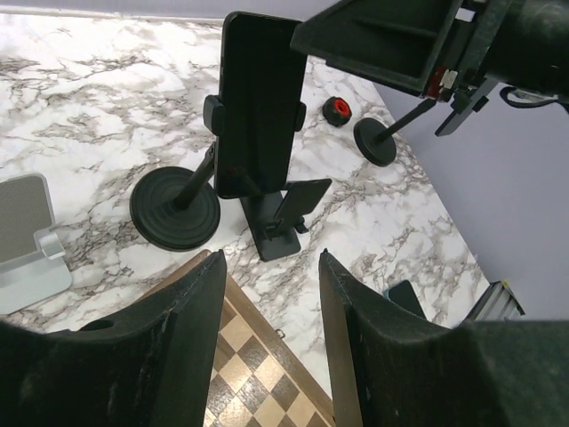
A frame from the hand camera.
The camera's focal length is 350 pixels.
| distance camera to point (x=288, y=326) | 47 cm |
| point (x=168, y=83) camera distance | 51 cm |
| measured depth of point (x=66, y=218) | 37 cm |
